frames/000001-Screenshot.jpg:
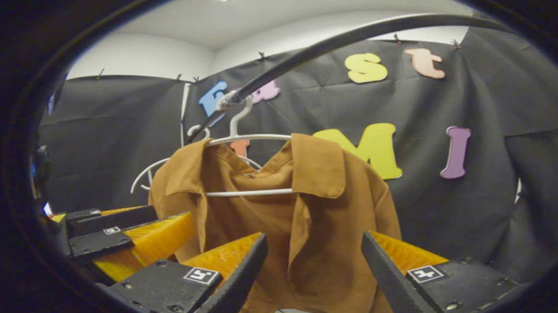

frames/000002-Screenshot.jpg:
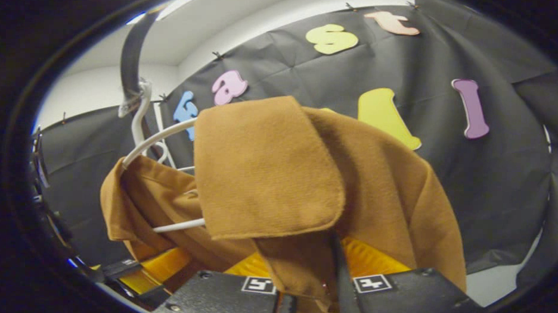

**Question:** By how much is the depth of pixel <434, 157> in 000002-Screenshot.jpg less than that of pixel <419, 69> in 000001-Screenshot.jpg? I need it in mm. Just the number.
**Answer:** 141

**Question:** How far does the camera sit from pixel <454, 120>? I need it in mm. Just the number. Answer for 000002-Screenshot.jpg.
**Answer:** 488

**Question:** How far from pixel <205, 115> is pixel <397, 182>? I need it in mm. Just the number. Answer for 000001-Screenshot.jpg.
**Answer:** 1589

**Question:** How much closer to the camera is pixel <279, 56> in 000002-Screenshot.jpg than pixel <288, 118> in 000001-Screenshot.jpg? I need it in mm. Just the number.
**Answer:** 229

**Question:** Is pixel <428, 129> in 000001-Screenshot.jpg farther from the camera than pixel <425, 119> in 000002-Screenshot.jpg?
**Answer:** Yes.

